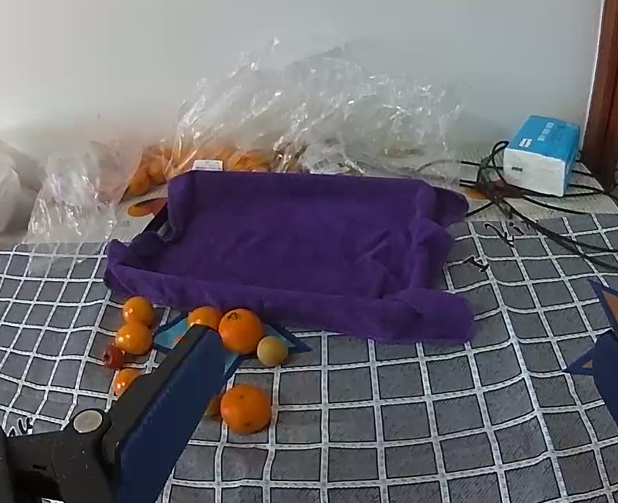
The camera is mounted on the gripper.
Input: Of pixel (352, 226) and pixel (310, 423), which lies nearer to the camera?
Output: Pixel (310, 423).
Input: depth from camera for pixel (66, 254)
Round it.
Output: 53 centimeters.
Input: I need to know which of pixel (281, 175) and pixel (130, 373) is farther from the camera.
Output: Pixel (281, 175).
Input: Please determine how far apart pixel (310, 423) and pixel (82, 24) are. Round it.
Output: 69 centimeters.
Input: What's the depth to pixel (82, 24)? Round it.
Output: 59 centimeters.
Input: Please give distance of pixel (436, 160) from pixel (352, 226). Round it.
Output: 18 centimeters.
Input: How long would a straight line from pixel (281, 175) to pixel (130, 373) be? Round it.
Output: 32 centimeters.
